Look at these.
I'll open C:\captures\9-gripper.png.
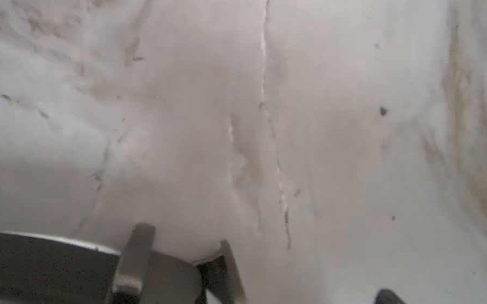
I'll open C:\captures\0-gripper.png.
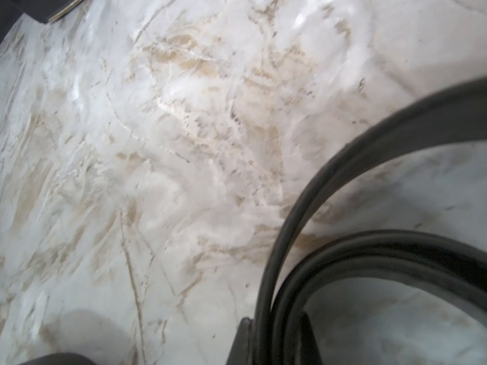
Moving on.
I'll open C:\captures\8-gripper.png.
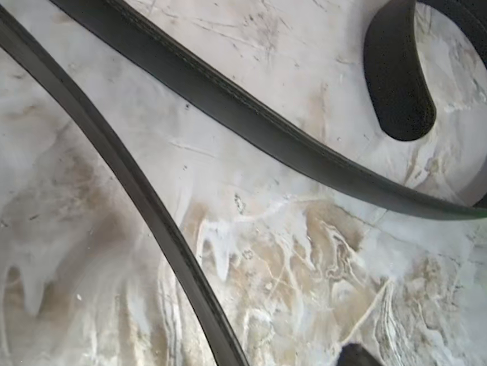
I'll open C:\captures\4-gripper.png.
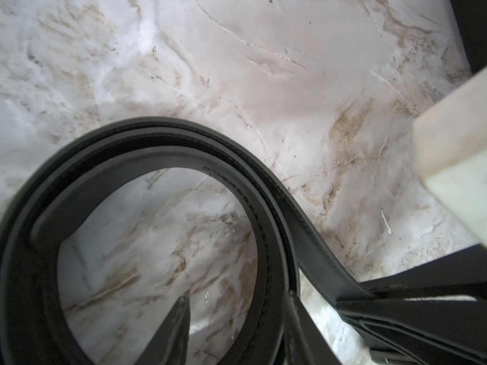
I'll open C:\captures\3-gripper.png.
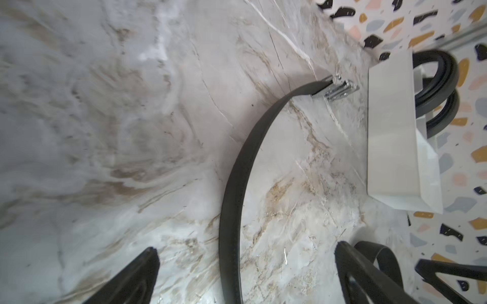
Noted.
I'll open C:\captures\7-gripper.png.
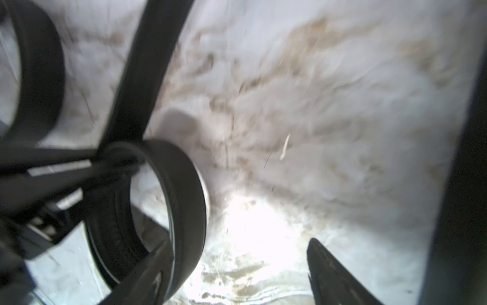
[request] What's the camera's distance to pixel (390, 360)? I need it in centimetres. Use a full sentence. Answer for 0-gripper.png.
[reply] Relative to the camera, pixel (390, 360) sits at a depth of 7.7 cm.
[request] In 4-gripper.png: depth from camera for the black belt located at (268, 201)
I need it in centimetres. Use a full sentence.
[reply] The camera depth at the black belt located at (268, 201) is 10.4 cm.
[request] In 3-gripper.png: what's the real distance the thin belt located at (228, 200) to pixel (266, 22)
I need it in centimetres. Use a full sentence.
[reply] The distance separating the thin belt located at (228, 200) and pixel (266, 22) is roughly 23.0 cm.
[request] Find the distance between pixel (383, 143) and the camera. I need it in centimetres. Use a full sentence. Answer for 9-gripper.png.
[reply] Seen from the camera, pixel (383, 143) lies at a depth of 12.8 cm.
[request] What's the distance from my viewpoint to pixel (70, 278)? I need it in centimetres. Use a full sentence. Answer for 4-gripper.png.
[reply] The depth of pixel (70, 278) is 9.6 cm.
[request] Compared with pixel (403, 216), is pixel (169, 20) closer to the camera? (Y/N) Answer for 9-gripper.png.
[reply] Y
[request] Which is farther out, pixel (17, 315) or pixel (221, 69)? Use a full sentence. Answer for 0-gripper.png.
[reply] Looking at pixel (17, 315) and pixel (221, 69), the one further back is pixel (17, 315).
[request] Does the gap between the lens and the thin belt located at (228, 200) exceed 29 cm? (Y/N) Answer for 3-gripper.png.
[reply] N
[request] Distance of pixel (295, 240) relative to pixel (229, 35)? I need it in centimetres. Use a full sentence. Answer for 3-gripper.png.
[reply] Measured in 3D, the distance from pixel (229, 35) to pixel (295, 240) is 24.8 cm.
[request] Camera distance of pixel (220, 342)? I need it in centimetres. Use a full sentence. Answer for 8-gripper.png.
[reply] The depth of pixel (220, 342) is 17.5 cm.
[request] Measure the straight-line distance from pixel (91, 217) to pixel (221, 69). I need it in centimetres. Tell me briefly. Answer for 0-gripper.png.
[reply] Straight-line distance, pixel (91, 217) to pixel (221, 69): 11.8 cm.
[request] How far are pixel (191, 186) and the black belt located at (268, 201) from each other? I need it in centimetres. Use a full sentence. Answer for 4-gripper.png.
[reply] The vector from pixel (191, 186) to the black belt located at (268, 201) has a length of 4.8 cm.
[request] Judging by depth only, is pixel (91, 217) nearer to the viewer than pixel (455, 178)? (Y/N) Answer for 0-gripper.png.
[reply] N
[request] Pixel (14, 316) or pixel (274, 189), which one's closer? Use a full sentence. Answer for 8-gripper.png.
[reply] Pixel (274, 189) and pixel (14, 316) differ in depth, and the closer of them is pixel (14, 316).
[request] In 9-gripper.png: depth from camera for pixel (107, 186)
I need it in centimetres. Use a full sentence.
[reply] The depth of pixel (107, 186) is 11.6 cm.
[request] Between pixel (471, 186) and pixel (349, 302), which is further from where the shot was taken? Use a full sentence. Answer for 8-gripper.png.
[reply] Given pixel (349, 302) and pixel (471, 186), the farther one from the lens is pixel (471, 186).
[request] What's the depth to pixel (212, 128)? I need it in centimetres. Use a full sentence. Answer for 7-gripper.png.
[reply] The depth of pixel (212, 128) is 14.7 cm.
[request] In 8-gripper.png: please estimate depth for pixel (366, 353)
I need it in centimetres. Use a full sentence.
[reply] Pixel (366, 353) appears at a camera distance of 10.0 cm.
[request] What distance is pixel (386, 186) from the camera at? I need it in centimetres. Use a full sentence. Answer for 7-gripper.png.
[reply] Pixel (386, 186) has a depth from the camera of 11.4 cm.
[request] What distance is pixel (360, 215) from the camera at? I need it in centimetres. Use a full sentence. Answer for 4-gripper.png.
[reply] The distance between the lens and pixel (360, 215) is 15.5 cm.
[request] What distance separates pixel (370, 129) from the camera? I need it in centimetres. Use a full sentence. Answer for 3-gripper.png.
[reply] Measured from the camera, pixel (370, 129) is 37.6 cm away.
